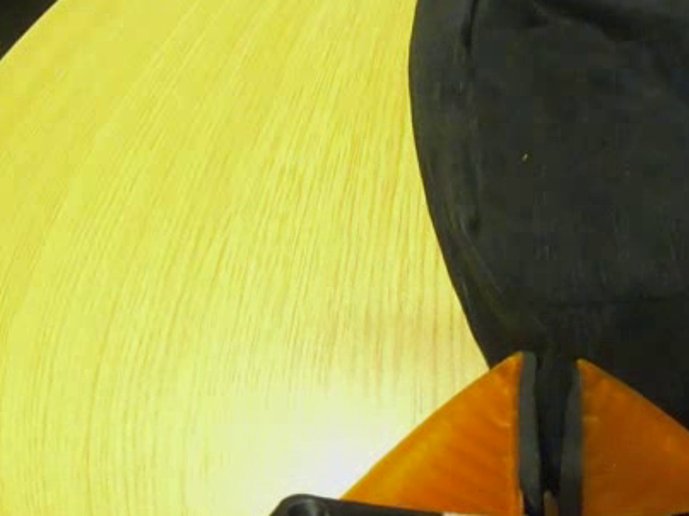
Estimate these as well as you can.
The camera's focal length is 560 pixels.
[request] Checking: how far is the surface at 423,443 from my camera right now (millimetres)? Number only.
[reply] 107
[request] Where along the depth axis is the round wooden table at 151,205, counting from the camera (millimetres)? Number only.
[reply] 189
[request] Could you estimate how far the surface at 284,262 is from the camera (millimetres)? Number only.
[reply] 168
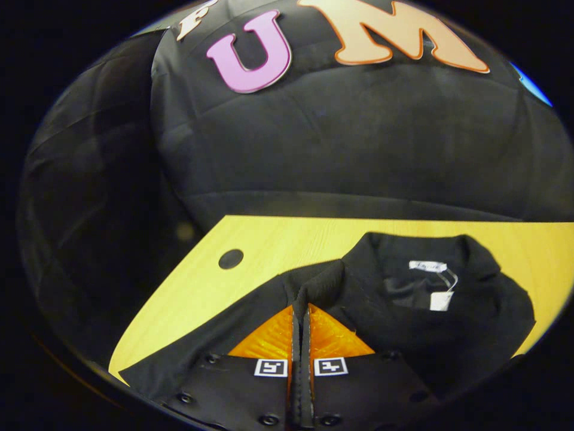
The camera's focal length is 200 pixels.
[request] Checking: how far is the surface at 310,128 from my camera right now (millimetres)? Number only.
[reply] 420
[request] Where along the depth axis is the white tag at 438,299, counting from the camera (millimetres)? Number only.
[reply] 150
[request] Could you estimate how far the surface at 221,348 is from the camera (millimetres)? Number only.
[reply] 167
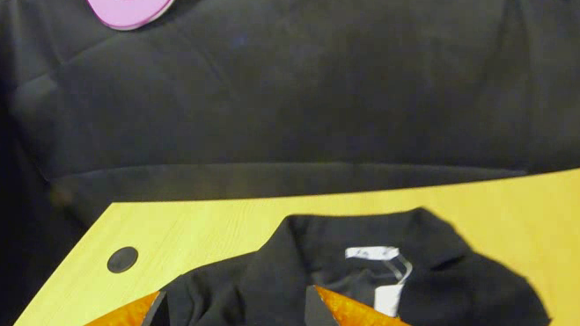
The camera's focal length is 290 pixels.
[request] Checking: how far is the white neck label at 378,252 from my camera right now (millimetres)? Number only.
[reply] 275
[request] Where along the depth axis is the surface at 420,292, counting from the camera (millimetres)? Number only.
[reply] 207
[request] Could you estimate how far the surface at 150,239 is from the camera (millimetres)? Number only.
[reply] 365
